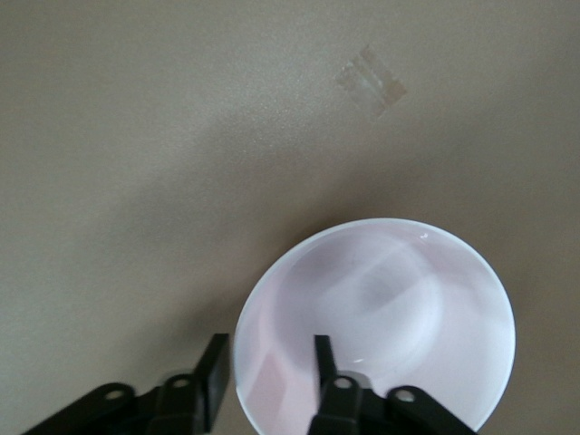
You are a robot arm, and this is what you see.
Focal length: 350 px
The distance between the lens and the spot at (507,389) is 201 millimetres.
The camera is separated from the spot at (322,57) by 160 millimetres.
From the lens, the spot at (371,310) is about 177 millimetres away.
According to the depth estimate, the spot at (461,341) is 165 millimetres from the camera.
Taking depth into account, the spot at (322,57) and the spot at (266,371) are 147 millimetres apart.
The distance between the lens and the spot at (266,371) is 163 millimetres.
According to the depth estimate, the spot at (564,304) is 192 millimetres from the camera.
